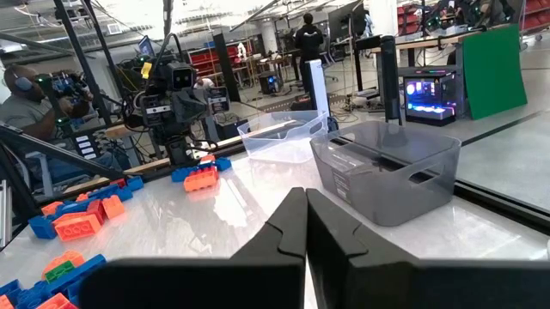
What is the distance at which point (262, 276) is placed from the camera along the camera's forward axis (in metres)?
0.034

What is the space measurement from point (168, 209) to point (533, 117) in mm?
3235

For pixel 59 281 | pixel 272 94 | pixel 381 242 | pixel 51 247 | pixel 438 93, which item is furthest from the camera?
pixel 272 94

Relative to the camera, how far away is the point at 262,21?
4.274m

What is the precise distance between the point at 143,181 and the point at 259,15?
13.390 ft

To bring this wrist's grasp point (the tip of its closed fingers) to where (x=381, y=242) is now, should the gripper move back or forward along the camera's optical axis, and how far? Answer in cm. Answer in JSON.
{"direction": "back", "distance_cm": 4.5}

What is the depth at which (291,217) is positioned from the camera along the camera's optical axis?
77 mm

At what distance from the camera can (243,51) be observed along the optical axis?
4314 millimetres

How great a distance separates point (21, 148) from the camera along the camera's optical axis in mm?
717

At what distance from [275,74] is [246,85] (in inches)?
20.56

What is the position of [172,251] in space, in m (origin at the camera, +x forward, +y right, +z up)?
(0.463, -0.171, -0.165)

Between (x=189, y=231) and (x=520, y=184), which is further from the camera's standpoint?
(x=520, y=184)

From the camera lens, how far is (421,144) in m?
0.457

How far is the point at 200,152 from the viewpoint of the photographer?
833 mm

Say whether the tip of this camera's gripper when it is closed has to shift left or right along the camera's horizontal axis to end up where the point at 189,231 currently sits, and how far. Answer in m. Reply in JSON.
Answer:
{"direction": "left", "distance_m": 0.167}

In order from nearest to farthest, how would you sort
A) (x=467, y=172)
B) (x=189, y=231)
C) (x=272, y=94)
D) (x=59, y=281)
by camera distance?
(x=59, y=281) < (x=189, y=231) < (x=467, y=172) < (x=272, y=94)

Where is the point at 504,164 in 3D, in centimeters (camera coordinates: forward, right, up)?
(193.3, 161.4, -7.9)

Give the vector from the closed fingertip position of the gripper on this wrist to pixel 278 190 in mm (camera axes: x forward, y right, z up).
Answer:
(462, -4, -59)

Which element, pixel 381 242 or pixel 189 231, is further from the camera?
pixel 189 231

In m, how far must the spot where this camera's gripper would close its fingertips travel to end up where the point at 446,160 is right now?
0.351

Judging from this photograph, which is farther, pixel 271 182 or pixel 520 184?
pixel 520 184

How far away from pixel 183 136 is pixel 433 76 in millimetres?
2932

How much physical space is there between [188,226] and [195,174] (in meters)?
0.192

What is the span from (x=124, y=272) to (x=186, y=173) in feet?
2.425

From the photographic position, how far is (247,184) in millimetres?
635

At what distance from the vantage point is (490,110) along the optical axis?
278.6cm

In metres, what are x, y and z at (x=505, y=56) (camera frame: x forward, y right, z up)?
(2.644, 2.216, 0.930)
